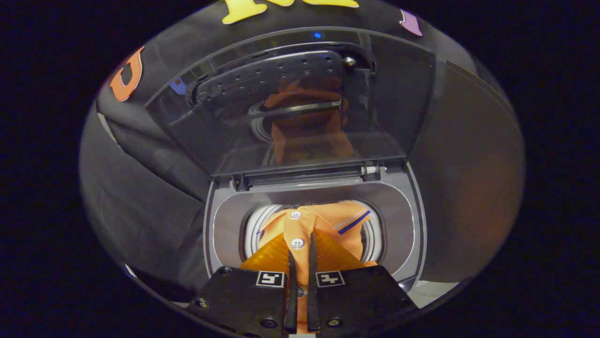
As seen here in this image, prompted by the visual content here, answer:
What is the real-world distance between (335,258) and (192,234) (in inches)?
36.02

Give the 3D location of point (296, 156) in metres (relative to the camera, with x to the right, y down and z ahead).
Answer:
(-0.011, -0.024, 0.216)

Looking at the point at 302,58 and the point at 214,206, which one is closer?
the point at 302,58

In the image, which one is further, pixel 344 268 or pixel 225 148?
pixel 225 148

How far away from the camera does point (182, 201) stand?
0.617 metres

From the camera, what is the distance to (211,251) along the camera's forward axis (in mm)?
170

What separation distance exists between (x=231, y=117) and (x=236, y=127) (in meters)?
0.018

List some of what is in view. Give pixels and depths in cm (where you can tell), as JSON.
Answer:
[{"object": "lid", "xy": [398, 108]}, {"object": "perforated inner plate", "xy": [267, 77], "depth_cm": 11.7}, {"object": "washing machine", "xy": [412, 225]}, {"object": "orange shirt", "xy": [328, 220]}]

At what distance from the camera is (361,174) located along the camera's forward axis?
220 millimetres

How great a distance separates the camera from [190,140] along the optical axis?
0.573ft

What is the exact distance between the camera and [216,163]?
0.220 m

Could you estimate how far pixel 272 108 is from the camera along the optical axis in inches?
5.92

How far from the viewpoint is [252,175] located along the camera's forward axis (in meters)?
0.245

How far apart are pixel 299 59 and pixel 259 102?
0.224ft

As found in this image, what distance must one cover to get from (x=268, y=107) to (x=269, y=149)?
0.074m

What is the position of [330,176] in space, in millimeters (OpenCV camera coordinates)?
(40, 10, 227)

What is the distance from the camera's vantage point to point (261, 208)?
0.259 m

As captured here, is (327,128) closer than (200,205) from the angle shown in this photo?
Yes
